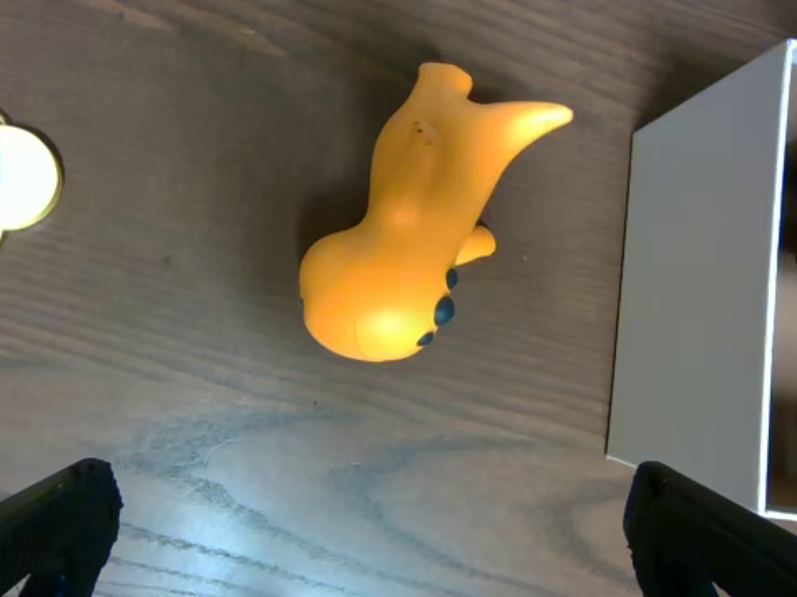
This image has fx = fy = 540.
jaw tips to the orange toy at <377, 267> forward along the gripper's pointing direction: 5.3 in.
